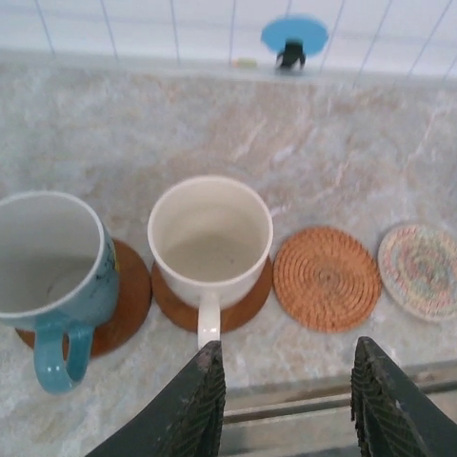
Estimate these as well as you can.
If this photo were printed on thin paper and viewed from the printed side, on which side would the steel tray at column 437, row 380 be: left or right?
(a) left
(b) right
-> b
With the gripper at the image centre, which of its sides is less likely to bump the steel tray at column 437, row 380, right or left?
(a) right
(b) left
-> b
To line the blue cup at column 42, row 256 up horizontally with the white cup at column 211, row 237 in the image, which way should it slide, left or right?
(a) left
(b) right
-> b
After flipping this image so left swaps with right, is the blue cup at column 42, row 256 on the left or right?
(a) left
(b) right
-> b
